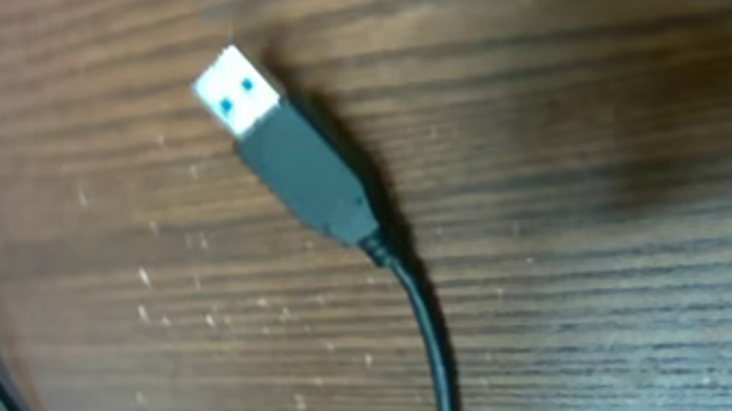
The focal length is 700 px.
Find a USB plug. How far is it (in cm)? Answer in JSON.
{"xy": [315, 173], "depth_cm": 12.8}
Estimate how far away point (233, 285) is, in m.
0.159
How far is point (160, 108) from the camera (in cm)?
14.7
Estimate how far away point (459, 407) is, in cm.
15.2
